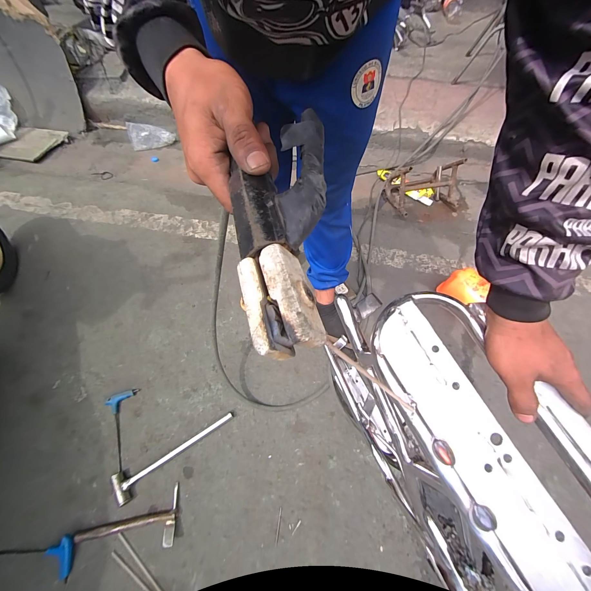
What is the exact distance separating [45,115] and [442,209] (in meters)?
2.060

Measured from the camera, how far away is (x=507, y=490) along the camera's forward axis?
24.1 cm

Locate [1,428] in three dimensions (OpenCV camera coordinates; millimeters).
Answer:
(-809, 365, 702)

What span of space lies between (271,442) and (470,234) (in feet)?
3.726

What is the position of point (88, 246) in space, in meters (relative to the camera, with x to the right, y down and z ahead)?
(-0.828, -0.197, 1.021)

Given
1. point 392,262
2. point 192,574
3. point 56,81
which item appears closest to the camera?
point 192,574

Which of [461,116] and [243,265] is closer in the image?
[243,265]

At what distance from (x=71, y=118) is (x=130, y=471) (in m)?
1.706

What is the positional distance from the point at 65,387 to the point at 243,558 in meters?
0.677

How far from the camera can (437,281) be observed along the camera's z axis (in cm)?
94.6

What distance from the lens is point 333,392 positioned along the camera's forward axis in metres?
0.740

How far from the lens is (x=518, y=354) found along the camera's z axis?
0.251 m

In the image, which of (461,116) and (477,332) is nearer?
(477,332)

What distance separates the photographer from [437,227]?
111.9cm

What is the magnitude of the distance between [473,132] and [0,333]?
6.750 feet

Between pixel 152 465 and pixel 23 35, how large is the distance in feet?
6.092

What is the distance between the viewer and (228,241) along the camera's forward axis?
40.64 inches

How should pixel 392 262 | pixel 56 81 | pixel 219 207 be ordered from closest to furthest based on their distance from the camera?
pixel 392 262 → pixel 219 207 → pixel 56 81

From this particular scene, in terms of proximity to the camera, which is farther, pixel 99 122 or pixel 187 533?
pixel 99 122

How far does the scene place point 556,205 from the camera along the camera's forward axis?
196 millimetres

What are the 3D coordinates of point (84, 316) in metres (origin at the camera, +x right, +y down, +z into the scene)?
(-0.731, 0.072, 0.886)

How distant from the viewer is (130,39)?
0.202 m

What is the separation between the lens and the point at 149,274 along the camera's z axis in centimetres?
97.1
